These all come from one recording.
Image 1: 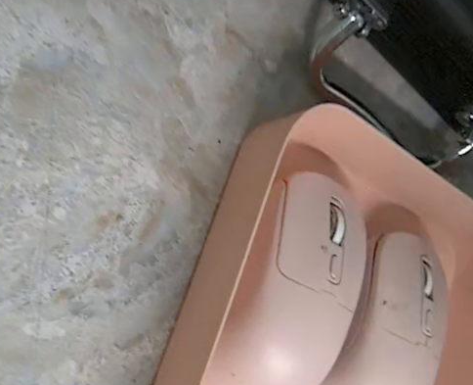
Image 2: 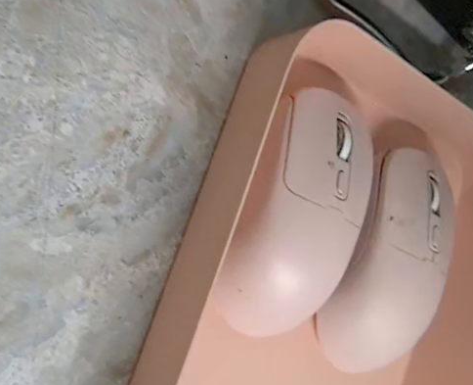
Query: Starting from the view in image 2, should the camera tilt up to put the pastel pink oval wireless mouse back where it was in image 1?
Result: yes
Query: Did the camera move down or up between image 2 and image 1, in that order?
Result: up
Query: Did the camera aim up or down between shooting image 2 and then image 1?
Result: up
